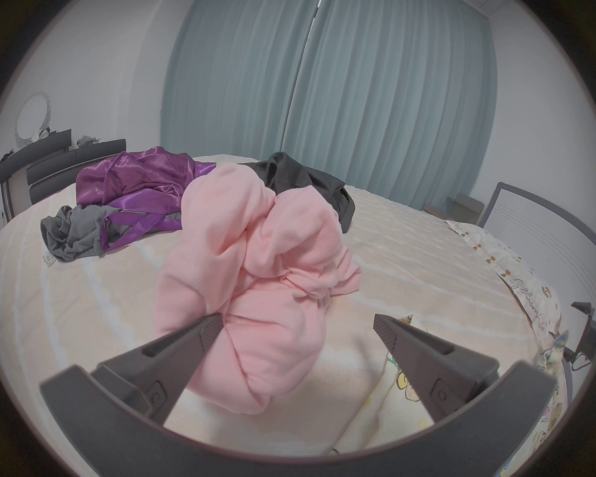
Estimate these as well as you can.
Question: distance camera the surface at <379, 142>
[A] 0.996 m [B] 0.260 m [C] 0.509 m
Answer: A

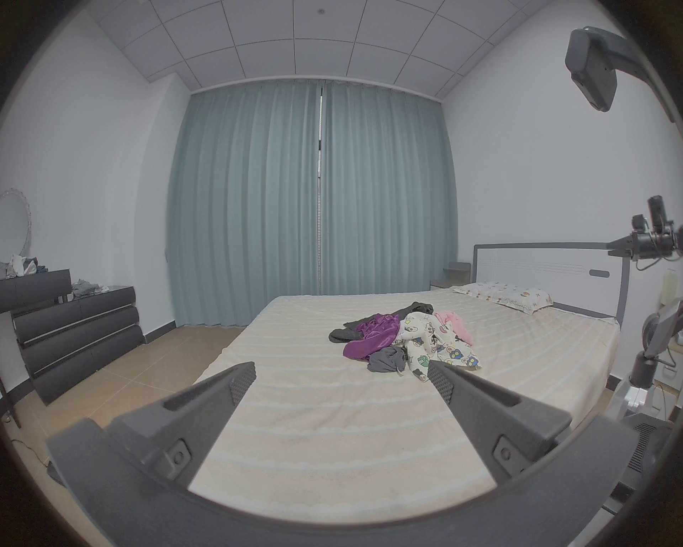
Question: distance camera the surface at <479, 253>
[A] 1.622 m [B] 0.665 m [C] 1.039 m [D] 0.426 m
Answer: A

